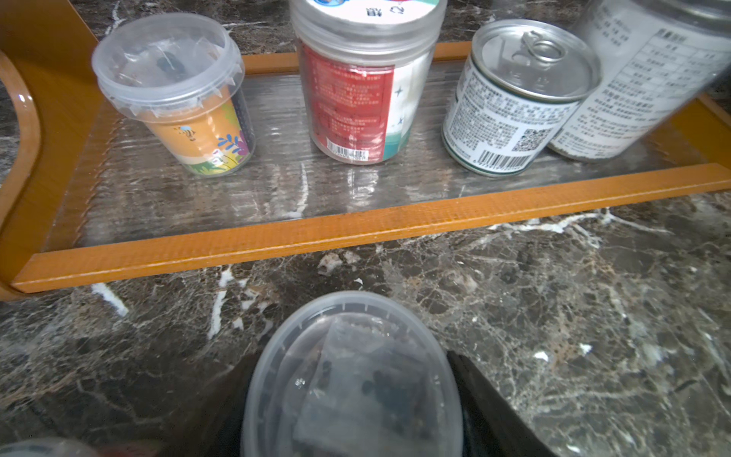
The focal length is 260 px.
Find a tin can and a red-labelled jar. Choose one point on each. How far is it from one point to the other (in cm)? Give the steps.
Tin can: pixel (514, 98), depth ≈ 14.4 cm
Red-labelled jar: pixel (356, 87), depth ≈ 14.0 cm
Offset in the image plane ≈ 8.8 cm
Depth offset = 14.4 - 14.0 = 0.4 cm
Straight-line distance = √(offset in the image plane² + depth offset²) = √(8.8² + 0.4²) = 8.8 cm
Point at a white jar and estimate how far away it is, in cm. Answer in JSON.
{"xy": [649, 80], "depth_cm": 14.5}
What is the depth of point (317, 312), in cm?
9.6
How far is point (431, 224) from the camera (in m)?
0.16
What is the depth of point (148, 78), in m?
0.13
